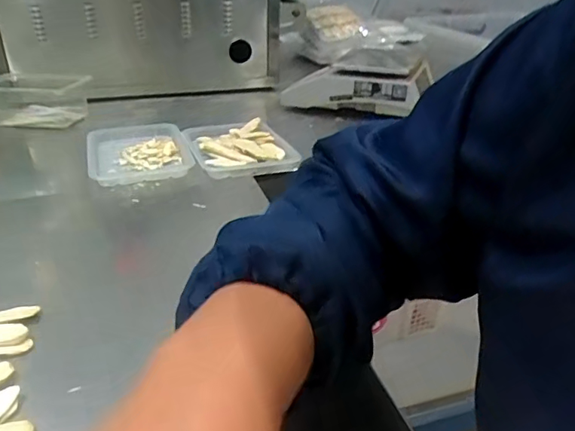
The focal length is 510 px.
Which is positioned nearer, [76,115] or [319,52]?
[76,115]

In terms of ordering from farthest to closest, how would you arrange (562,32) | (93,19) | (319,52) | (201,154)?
(319,52) → (93,19) → (201,154) → (562,32)

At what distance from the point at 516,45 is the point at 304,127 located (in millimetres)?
646

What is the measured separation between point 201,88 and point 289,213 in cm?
79.7

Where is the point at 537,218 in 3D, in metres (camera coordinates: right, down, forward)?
(0.099, 0.001, 0.206)

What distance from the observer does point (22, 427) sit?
30.9cm

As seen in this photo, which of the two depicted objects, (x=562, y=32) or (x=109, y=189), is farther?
(x=109, y=189)

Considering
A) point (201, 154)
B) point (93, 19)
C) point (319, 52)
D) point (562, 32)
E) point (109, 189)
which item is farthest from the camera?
point (319, 52)

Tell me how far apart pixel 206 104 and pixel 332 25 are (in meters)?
0.46

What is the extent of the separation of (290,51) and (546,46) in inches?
42.88

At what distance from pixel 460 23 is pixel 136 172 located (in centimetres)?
151.1

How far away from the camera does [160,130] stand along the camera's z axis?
2.580 feet

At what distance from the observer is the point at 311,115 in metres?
0.91

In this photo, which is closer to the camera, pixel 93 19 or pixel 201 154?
pixel 201 154

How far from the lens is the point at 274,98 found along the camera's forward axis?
3.366ft

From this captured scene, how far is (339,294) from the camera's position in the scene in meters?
0.24

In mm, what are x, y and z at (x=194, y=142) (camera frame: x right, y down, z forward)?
(-138, -109, 746)

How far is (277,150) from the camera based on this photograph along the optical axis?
2.336 feet

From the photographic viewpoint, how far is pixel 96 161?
0.78 meters

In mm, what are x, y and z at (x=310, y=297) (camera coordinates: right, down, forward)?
(11, 38, 239)

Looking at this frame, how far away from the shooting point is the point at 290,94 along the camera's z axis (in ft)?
3.11

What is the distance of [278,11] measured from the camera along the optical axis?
3.518ft

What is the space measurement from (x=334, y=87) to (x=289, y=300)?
711 millimetres
